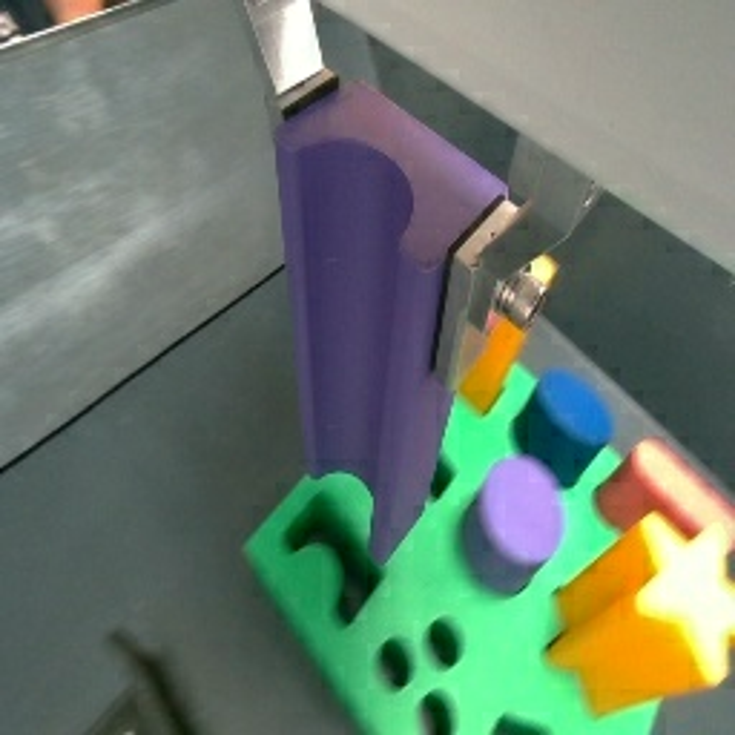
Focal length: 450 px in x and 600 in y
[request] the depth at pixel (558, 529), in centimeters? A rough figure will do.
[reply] Its depth is about 26 cm.
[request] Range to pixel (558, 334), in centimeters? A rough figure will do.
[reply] 45 cm from the camera.
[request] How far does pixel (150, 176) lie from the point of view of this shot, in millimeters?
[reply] About 394 mm from the camera.
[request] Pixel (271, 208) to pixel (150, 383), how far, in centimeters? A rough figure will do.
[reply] Estimated: 17 cm.
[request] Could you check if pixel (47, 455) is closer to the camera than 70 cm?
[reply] yes
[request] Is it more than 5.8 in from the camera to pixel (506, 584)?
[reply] yes
